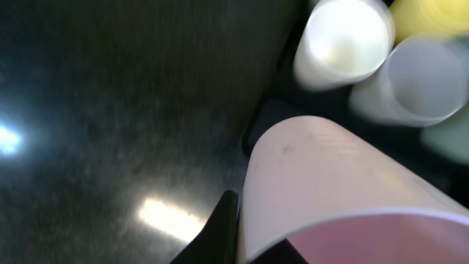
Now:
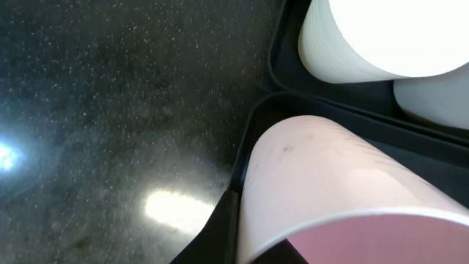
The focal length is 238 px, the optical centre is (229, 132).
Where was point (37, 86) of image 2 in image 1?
[125, 77]
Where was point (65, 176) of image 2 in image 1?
[132, 132]
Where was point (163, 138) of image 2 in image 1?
[196, 118]
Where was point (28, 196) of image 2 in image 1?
[107, 141]
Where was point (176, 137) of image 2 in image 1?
[204, 119]
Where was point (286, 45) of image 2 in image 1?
[278, 74]
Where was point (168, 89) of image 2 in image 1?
[204, 89]
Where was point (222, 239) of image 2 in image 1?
on the gripper
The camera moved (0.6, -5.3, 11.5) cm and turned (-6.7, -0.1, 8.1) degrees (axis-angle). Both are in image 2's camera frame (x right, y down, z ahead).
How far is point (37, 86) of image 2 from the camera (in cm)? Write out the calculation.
In image 1: (125, 77)
Lens distortion: small
Without the rotation = (125, 77) rotated by (6.7, 0.1, -8.1) degrees = (113, 63)
Shift in x = 113 - 37 = 76 px
Pixels from centre = 113 - 229 = -116 px
Depth = (focal length * move right - pixels from centre * move ahead) / shift = (238 * 0.6 - (-116) * 11.5) / 76 = (142.8 - (-1334)) / 76 = 1476.8 / 76 = 19.4 cm
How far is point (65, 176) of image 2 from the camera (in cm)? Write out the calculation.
In image 1: (132, 132)
Lens distortion: small
Without the rotation = (132, 132) rotated by (6.7, 0.1, -8.1) degrees = (131, 118)
Shift in x = 131 - 65 = 66 px
Pixels from centre = 131 - 229 = -98 px
Depth = (focal length * move right - pixels from centre * move ahead) / shift = (238 * 0.6 - (-98) * 11.5) / 66 = (142.8 - (-1127)) / 66 = 1269.8 / 66 = 19.2 cm
